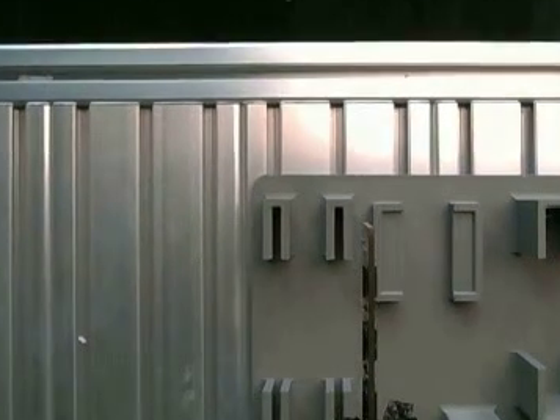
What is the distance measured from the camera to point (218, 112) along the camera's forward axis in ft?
1.273

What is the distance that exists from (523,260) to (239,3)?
0.963 metres

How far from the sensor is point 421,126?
1.248ft

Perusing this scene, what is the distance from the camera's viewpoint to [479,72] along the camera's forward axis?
37.8 cm

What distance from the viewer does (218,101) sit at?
0.388 m

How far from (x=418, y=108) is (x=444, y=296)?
0.117 m

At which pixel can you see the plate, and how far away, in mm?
[485,334], 373 mm

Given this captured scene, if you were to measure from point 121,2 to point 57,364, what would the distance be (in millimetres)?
977

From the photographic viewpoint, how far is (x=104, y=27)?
1223mm

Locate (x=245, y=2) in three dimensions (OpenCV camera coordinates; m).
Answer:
(-0.066, -0.404, 1.200)

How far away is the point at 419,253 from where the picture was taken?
1.228 ft

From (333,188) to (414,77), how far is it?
0.086m

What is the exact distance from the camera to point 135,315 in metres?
0.393

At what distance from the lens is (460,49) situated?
0.377 metres

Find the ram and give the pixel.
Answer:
(369, 312)

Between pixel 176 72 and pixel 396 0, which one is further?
pixel 396 0

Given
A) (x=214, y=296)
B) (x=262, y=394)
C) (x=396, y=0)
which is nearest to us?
(x=262, y=394)

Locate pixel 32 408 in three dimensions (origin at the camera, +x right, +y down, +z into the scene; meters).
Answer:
(-0.152, 0.122, 0.400)
